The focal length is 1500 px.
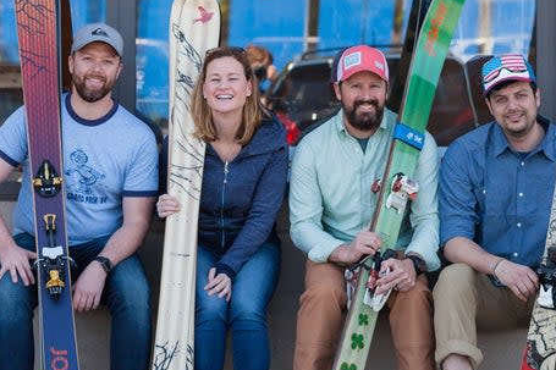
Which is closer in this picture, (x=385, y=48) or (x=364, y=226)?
(x=364, y=226)

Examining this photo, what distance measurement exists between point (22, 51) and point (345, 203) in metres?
1.23

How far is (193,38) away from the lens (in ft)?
17.1

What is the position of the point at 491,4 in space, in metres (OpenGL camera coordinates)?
(0.86, 0.73, -6.02)

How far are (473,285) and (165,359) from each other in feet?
3.37

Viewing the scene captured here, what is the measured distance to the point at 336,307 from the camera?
15.9 ft

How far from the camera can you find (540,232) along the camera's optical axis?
4.92 meters

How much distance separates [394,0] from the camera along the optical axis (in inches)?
248

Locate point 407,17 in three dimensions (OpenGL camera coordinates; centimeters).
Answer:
(54, 69, -620)

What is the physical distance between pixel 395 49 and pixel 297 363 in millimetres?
1866

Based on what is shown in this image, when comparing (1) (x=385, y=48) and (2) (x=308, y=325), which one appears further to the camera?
(1) (x=385, y=48)

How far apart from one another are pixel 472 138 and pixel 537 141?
216 mm

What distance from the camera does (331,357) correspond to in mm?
4871

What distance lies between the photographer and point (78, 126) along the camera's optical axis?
16.7ft

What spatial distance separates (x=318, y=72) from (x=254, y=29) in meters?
0.34

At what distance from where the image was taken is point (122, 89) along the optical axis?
5585 millimetres

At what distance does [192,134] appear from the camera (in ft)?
16.5

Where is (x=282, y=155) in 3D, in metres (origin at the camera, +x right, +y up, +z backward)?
(0.02, 0.10, -5.08)

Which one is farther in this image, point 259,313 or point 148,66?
point 148,66

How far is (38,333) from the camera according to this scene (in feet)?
17.6

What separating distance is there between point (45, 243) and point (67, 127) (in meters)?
0.44
